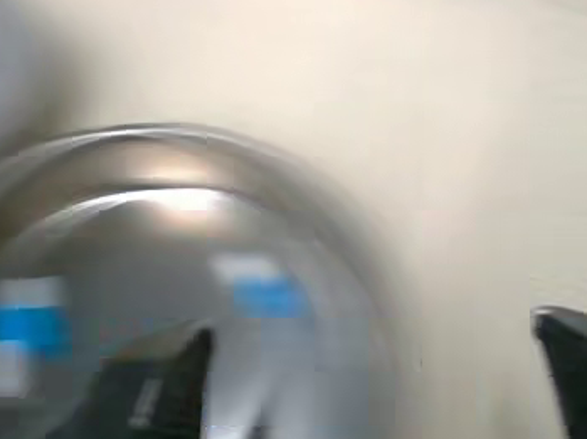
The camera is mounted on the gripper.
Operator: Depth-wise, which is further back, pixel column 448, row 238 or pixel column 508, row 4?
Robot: Pixel column 508, row 4
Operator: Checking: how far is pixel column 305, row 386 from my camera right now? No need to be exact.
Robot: 14 centimetres
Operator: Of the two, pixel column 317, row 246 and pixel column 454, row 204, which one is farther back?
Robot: Pixel column 454, row 204
